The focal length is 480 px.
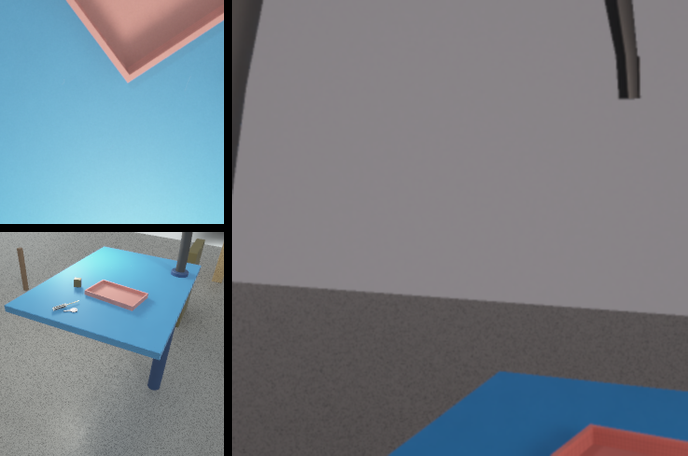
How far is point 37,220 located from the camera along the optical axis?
51.3 cm

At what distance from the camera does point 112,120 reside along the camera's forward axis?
1.526ft

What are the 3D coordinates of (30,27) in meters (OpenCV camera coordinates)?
(-0.071, -0.074, 0.415)

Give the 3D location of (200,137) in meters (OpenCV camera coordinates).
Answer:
(0.087, 0.025, 0.483)

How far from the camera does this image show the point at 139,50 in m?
0.431

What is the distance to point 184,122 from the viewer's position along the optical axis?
0.473m

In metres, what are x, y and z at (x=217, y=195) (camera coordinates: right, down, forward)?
(0.110, 0.087, 0.517)

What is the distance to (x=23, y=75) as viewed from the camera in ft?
1.428

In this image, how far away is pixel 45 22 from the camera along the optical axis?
1.360ft

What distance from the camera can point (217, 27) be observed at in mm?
432

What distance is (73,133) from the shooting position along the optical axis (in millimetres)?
468

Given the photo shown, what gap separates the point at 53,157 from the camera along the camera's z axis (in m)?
0.478
